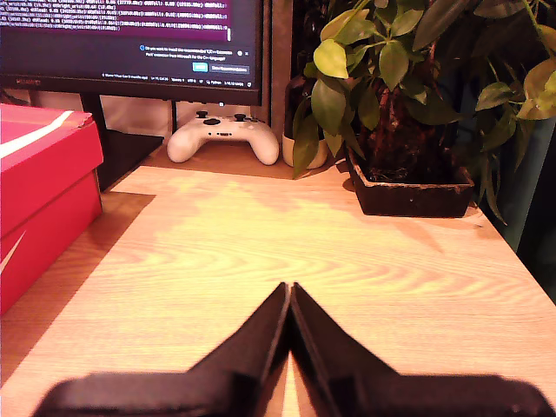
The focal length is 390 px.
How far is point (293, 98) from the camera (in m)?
0.532
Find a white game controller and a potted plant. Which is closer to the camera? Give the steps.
White game controller: at (223, 137), depth ≈ 58.5 cm
Potted plant: at (416, 188), depth ≈ 43.4 cm
Depths: 43.4 < 58.5
Answer: potted plant
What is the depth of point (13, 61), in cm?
46.4
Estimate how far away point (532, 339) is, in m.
0.308
